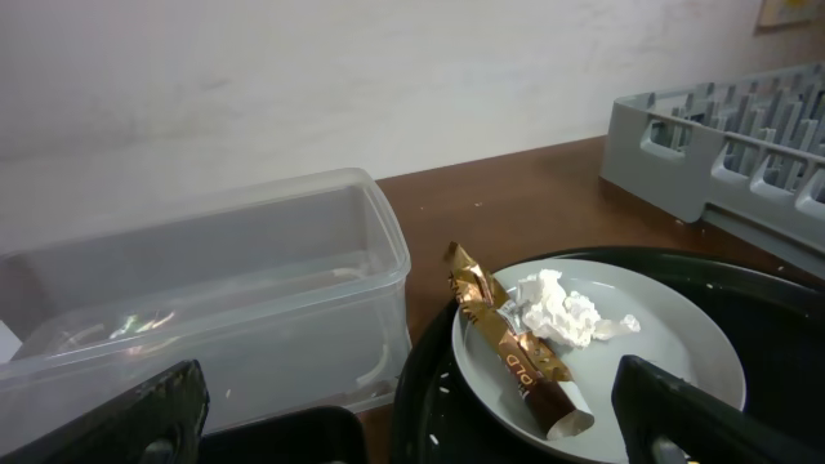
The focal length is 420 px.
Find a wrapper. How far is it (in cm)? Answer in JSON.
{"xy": [551, 395], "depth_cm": 25.7}
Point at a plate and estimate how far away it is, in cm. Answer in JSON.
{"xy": [679, 342], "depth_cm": 30.9}
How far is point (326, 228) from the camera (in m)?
0.419
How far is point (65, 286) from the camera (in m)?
0.374
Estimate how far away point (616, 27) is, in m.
0.645
